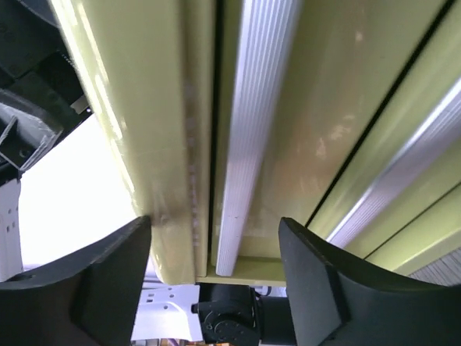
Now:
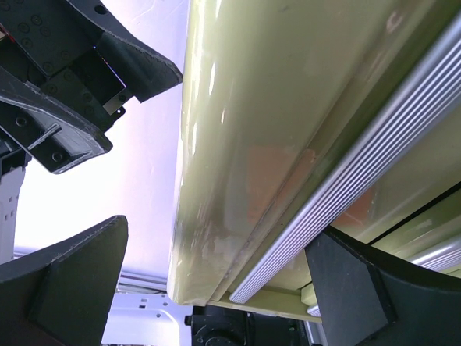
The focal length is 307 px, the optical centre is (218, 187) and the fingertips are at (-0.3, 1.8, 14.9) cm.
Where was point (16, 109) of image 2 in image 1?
out of view
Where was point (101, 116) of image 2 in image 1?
[69, 114]
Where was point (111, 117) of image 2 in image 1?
[80, 116]
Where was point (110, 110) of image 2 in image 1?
[78, 109]
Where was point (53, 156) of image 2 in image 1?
[20, 153]
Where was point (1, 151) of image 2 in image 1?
out of view
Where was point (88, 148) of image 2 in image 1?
[42, 134]
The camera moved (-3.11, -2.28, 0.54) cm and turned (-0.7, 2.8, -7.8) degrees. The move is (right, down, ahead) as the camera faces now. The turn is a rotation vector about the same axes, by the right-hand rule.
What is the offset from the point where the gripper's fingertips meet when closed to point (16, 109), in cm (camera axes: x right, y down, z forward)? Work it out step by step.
Same point in image 1: out of view, so can't triangulate
Estimated depth ~ 19.4 cm
Right of the camera ~ -13.0 cm
Down from the camera ~ -5.0 cm
Offset = (right, down, depth) - fingertips = (-13.0, -5.0, 19.4) - (-0.3, 1.8, 14.9) = (-12.7, -6.8, 4.5) cm
Between the fingers? no
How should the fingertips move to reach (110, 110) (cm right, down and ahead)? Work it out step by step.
Same point in image 1: (78, 109)
Lens distortion: small
With the camera's turn undone = (78, 109) rotated by (0.7, -2.8, 7.8) degrees = (72, 83)
Shift in x = 72 - 110 = -38 px
Pixels from centre = 72 - 218 = -146 px
Depth = (focal length * move right - pixels from centre * move ahead) / shift = (307 * (-3.11) - (-146) * 0.54) / (-38) = (-954.77 - (-78.84)) / (-38) = -875.93 / (-38) = 23.1 cm
Right of the camera = (x - centre x) * depth / focal length = (110 - 218) * 23.1 / 307 = -8.1 cm
Down from the camera = (y - centre y) * depth / focal length = (110 - 187) * 23.1 / 307 = -5.8 cm
Offset = (right, down, depth) - fingertips = (-8.1, -5.8, 23.1) - (-0.3, 1.8, 14.9) = (-7.8, -7.6, 8.2) cm
Between the fingers? no
